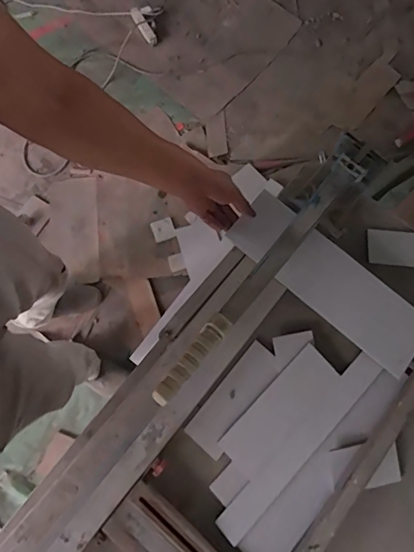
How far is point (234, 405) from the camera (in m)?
0.77
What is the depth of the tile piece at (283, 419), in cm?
77.7
